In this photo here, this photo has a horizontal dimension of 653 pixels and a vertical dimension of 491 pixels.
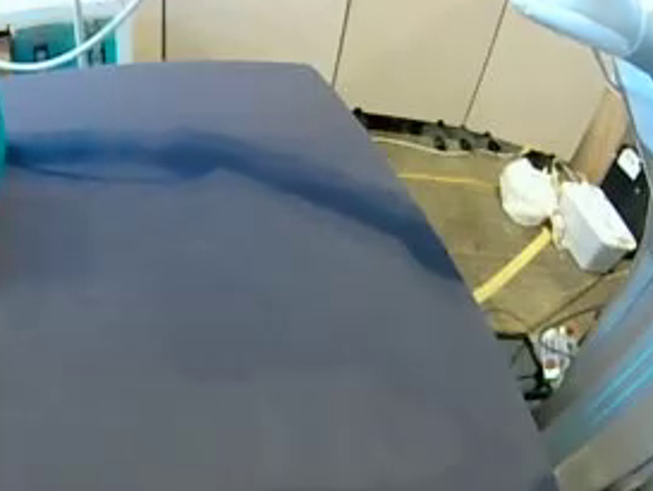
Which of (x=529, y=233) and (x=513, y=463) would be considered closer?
(x=513, y=463)

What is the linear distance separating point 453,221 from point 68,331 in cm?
198.8

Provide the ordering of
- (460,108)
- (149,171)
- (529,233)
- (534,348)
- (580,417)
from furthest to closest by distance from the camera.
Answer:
1. (460,108)
2. (529,233)
3. (534,348)
4. (580,417)
5. (149,171)

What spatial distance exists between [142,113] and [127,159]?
15.7 centimetres

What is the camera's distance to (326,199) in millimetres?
766

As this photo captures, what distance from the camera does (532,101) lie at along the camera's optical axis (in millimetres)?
2703

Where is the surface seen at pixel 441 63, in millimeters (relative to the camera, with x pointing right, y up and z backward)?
(638, 946, -2479)

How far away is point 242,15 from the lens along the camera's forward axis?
2158mm

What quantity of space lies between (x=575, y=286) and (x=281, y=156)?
1925 mm

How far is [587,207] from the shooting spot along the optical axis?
7.605ft

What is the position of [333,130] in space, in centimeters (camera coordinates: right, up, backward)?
(2.2, 21.5, -94.3)

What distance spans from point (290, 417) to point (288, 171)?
1.409ft

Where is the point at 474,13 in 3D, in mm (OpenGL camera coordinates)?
(814, 1178, -2304)

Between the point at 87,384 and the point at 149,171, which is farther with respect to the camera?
the point at 149,171

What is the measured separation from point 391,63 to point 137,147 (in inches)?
76.53

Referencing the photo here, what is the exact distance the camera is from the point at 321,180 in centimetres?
80.1

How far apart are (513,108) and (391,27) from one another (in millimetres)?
888

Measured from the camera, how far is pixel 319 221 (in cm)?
72.1

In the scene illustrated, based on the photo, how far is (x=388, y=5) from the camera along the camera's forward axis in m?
2.217

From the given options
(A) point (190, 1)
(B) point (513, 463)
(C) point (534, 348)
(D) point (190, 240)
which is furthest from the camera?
(A) point (190, 1)

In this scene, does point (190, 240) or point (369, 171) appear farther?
point (369, 171)

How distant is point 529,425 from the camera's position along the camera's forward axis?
559mm

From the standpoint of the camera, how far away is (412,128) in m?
2.737
